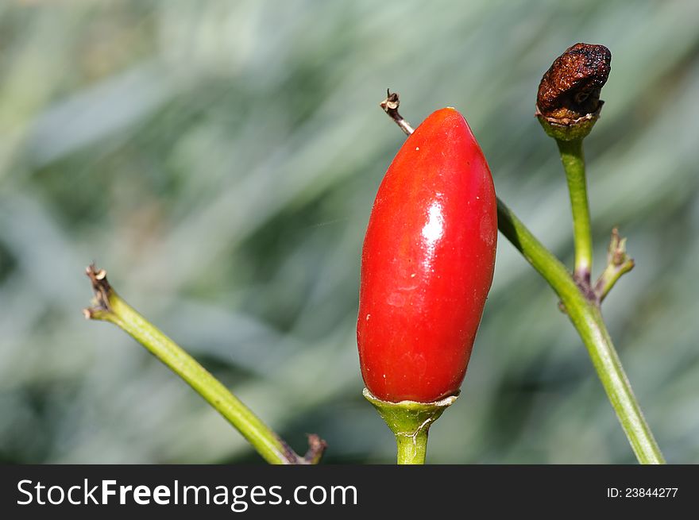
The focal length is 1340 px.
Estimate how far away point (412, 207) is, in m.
0.10
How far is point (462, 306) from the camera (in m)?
0.10
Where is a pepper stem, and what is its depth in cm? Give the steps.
Pixel: (578, 209)
Edge pixels: (570, 140), (586, 291)
Span in pixels = sqrt((586 - 570)^2 + (291 - 140)^2) = 152 px
Physical span ≈ 1.4 cm
Distance = focal length * physical span / span in pixels = 1340 * 1.4 / 152 = 12.3 cm
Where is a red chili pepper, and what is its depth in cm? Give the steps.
Pixel: (426, 263)
Edge pixels: (404, 398), (449, 108)
Span in pixels = sqrt((449 - 404)^2 + (398 - 108)^2) = 293 px
Physical span ≈ 2.3 cm
Distance = focal length * physical span / span in pixels = 1340 * 2.3 / 293 = 10.5 cm
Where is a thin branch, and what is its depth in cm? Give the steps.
Pixel: (587, 333)
Edge pixels: (396, 94), (663, 463)
Span in pixels = sqrt((663 - 396)^2 + (463 - 94)^2) = 455 px
Physical span ≈ 4.0 cm
Distance = focal length * physical span / span in pixels = 1340 * 4.0 / 455 = 11.8 cm
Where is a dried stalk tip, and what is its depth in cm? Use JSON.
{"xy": [573, 91], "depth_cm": 11.3}
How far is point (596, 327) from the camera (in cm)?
12.1
